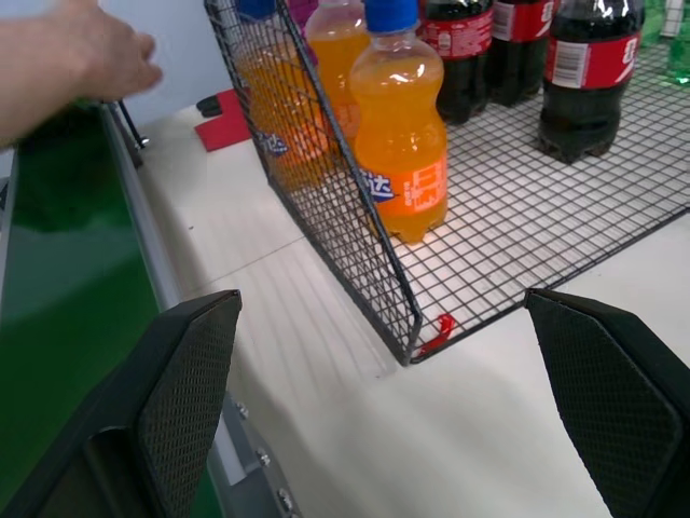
Say whether the spot at pixel [223, 113] sits closer to the lens than the spot at pixel [488, 21] does. Reply YES or NO. Answer: NO
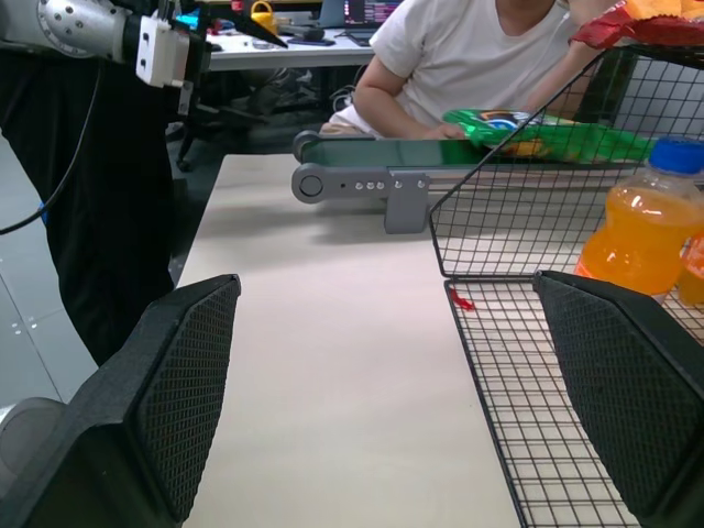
Say whether the spot at pixel [402, 245] sits closer to the lens than the spot at pixel [668, 355] does. Reply YES or NO. Answer: NO
